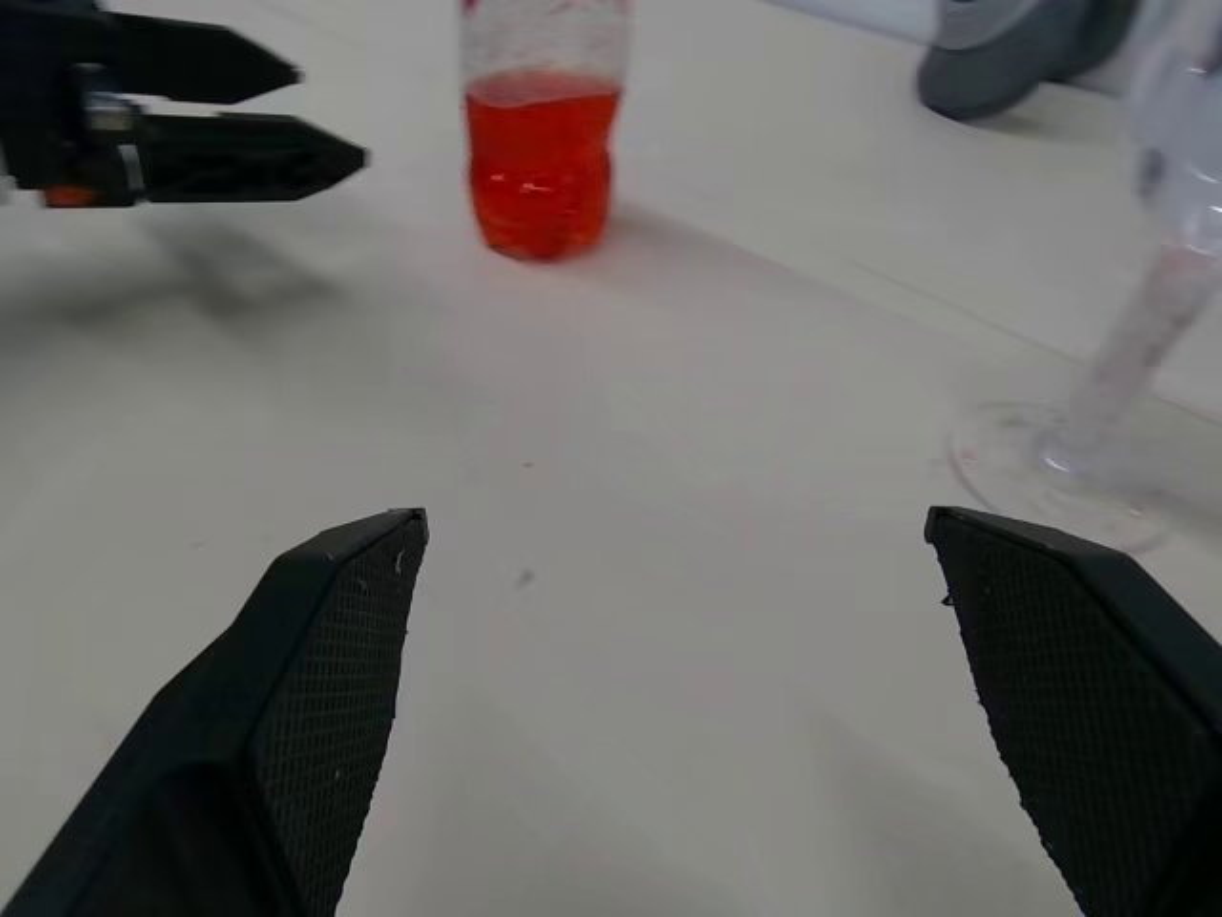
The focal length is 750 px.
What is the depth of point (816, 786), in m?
0.140
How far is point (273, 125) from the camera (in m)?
0.259
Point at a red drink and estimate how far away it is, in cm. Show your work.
Location: (541, 123)
Edges: (527, 256), (545, 69)
Apparent size = sqrt((545 - 527)**2 + (256 - 69)**2) = 188 px
Physical size ~ 7.2 cm
Depth = focal length * physical size / apparent size = 750 * 7.2 / 188 = 28.7 cm
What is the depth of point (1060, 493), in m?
0.238
